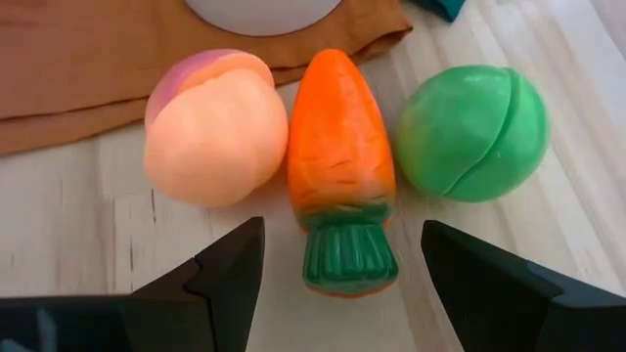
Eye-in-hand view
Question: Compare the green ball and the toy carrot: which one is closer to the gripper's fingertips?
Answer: the toy carrot

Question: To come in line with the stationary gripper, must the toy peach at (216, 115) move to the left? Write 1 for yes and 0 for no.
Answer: 0

